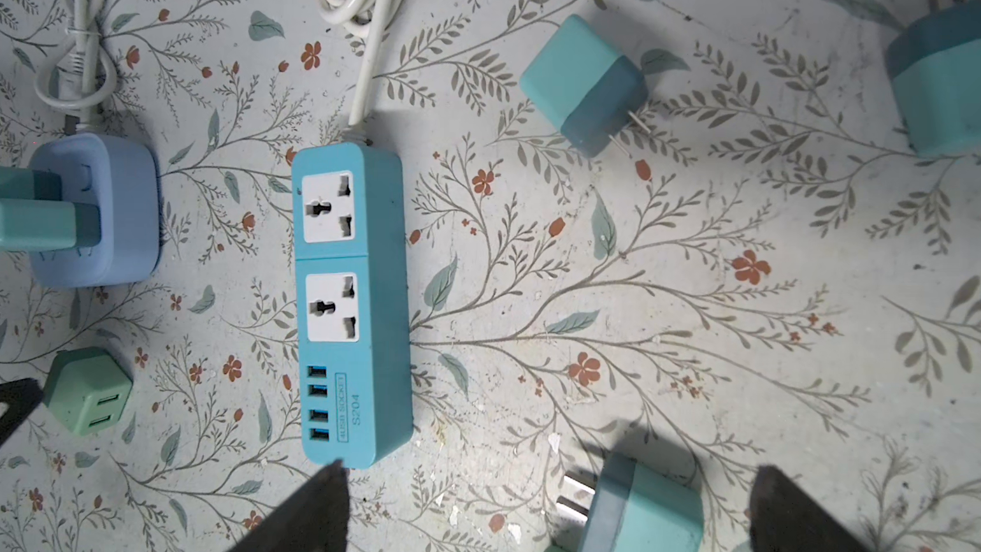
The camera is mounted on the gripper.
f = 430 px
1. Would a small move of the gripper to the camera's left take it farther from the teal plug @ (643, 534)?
Yes.
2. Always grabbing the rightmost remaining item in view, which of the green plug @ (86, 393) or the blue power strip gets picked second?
The green plug.
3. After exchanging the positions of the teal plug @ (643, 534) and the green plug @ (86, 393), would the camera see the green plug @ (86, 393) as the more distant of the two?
No.
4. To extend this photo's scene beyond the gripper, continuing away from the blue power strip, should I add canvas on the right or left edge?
Right.
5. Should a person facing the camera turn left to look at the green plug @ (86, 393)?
No.
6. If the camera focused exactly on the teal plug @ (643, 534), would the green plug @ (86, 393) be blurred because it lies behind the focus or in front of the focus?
Behind the focus.
